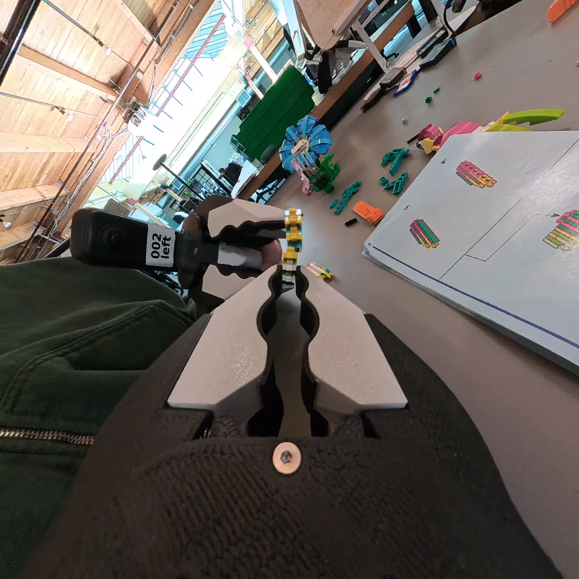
In this image, which is closer: the worktop seen at column 464, row 368 or the open instruction booklet seen at column 488, row 238? Format: JSON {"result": "worktop"}
Measure how far the worktop seen at column 464, row 368 and the open instruction booklet seen at column 488, row 238 are from each other. (in cm) Format: JSON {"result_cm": 8.8}
Distance, the spot at pixel column 574, row 158 to the spot at pixel column 58, row 122? (in cm) Format: JSON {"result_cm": 630.6}
What's the z-distance of the spot at pixel column 574, row 158 from the camera? (in cm) Format: JSON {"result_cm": 14.4}
How far does the spot at pixel column 58, row 122 lie from the point of view of this shot? (in cm) Format: JSON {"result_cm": 410.4}
